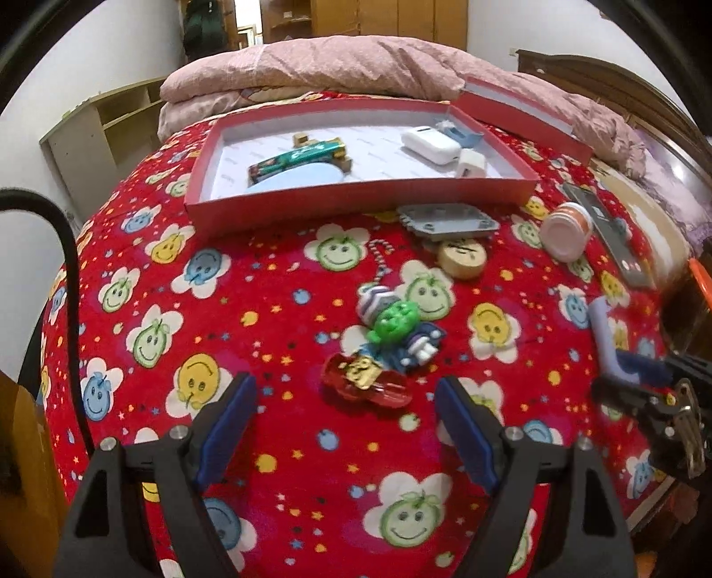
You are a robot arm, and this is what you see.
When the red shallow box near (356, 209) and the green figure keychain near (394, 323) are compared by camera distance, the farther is the red shallow box.
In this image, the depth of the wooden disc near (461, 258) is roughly 14.8 cm.
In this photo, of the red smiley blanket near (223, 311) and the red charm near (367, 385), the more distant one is the red smiley blanket.
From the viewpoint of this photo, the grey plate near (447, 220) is 16.5 cm away.
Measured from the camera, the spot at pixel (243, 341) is 13.2 cm away.
